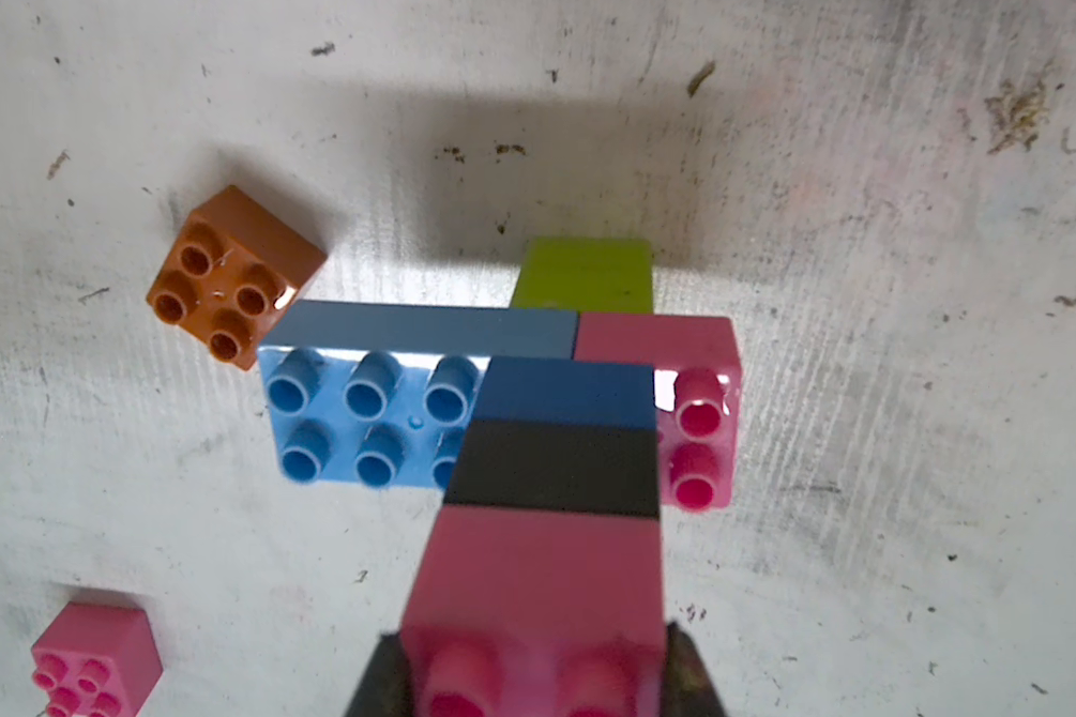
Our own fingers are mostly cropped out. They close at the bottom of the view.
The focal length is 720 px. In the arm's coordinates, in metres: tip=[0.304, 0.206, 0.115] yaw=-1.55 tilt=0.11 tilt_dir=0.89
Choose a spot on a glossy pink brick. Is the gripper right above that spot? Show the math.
Glossy pink brick: at (531, 568)
Going straight down, the gripper lands at: (541, 681)
Offset right in the image: about -0.002 m
Offset up in the image: about 0.015 m
Image right, in the arm's axes = (cos(yaw), sin(yaw)) = (cos(-1.55), sin(-1.55)) = (0.021, -1.000)
Image up, in the arm's axes = (-sin(yaw), cos(yaw)) = (1.000, 0.021)
Move = offset right * image right + offset up * image up = -0.002 * (0.021, -1.000) + 0.015 * (1.000, 0.021) = (0.015, 0.002) m
Goal = tip + move = (0.304, 0.206) + (0.015, 0.002) = (0.319, 0.208) m
Length of the move = sqrt(0.015^2 + 0.002^2) = 0.015 m
Lined up (within 0.02 m)? 0.015 < 0.02, so yes
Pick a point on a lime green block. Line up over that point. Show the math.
Lime green block: at (586, 274)
Going straight down, the gripper lands at: (541, 681)
Offset right in the image: about 0.002 m
Offset up in the image: about 0.016 m
Image right, in the arm's axes = (cos(yaw), sin(yaw)) = (cos(-1.55), sin(-1.55)) = (0.021, -1.000)
Image up, in the arm's axes = (-sin(yaw), cos(yaw)) = (1.000, 0.021)
Move = offset right * image right + offset up * image up = 0.002 * (0.021, -1.000) + 0.016 * (1.000, 0.021) = (0.016, -0.002) m
Goal = tip + move = (0.304, 0.206) + (0.016, -0.002) = (0.320, 0.204) m
Length of the move = sqrt(0.016^2 + (-0.002)^2) = 0.016 m
Already lined up (within 0.02 m)? 0.016 < 0.02, so yes
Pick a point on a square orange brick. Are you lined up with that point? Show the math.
Square orange brick: at (231, 280)
Going straight down, the gripper lands at: (541, 681)
Offset right in the image: about -0.087 m
Offset up in the image: about 0.012 m
Image right, in the arm's axes = (cos(yaw), sin(yaw)) = (cos(-1.55), sin(-1.55)) = (0.021, -1.000)
Image up, in the arm's axes = (-sin(yaw), cos(yaw)) = (1.000, 0.021)
Move = offset right * image right + offset up * image up = -0.087 * (0.021, -1.000) + 0.012 * (1.000, 0.021) = (0.010, 0.087) m
Goal = tip + move = (0.304, 0.206) + (0.010, 0.087) = (0.314, 0.293) m
Length of the move = sqrt(0.010^2 + 0.087^2) = 0.088 m
Lined up (within 0.02 m)? 0.088 >= 0.02, so no
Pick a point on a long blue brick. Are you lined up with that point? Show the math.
Long blue brick: at (369, 413)
Going straight down, the gripper lands at: (541, 681)
Offset right in the image: about -0.039 m
Offset up in the image: about 0.004 m
Image right, in the arm's axes = (cos(yaw), sin(yaw)) = (cos(-1.55), sin(-1.55)) = (0.021, -1.000)
Image up, in the arm's axes = (-sin(yaw), cos(yaw)) = (1.000, 0.021)
Move = offset right * image right + offset up * image up = -0.039 * (0.021, -1.000) + 0.004 * (1.000, 0.021) = (0.003, 0.039) m
Goal = tip + move = (0.304, 0.206) + (0.003, 0.039) = (0.307, 0.245) m
Length of the move = sqrt(0.003^2 + 0.039^2) = 0.039 m
Lined up (within 0.02 m)? 0.039 >= 0.02, so no
